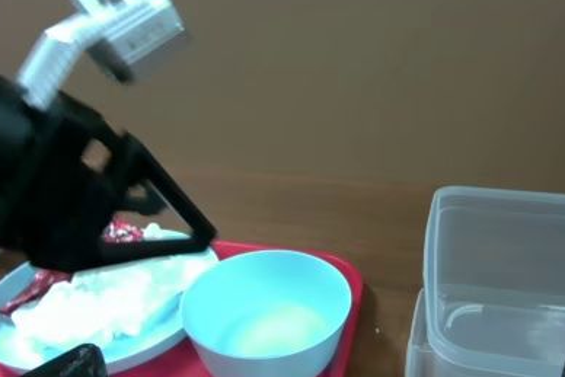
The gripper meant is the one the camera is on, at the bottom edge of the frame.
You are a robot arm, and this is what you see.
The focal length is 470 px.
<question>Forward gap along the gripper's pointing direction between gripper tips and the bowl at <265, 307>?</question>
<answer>The approach-axis offset between the TCP and the bowl at <265, 307> is 242mm.</answer>
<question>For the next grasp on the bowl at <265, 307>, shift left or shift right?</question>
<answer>To reach the bowl at <265, 307>, the hand has to go left.</answer>
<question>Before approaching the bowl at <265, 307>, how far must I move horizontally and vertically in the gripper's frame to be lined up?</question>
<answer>To line the gripper up with the bowl at <265, 307> in its own frame, it should move 57mm left and 174mm down.</answer>
